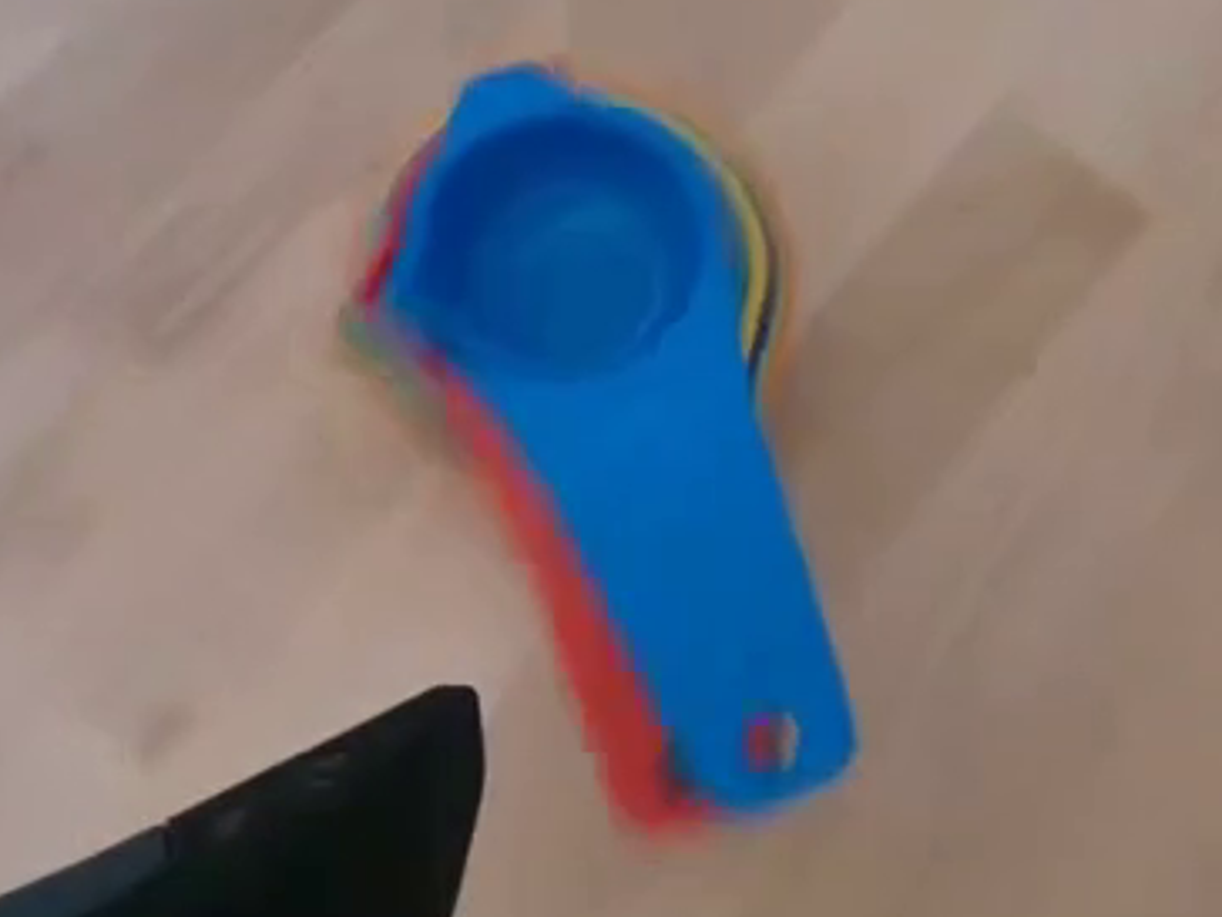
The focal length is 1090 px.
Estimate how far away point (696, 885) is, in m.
0.238
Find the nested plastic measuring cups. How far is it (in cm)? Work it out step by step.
Location: (602, 451)
Edges: (462, 89), (833, 782)
Size in pixels = √((833 − 462)² + (782 − 89)²) = 786 px
Real size ≈ 13.8 cm
Depth = focal length × real size / size in pixels = 1090 × 13.8 / 786 = 19.1 cm
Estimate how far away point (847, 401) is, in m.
0.261
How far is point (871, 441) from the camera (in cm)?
25.9
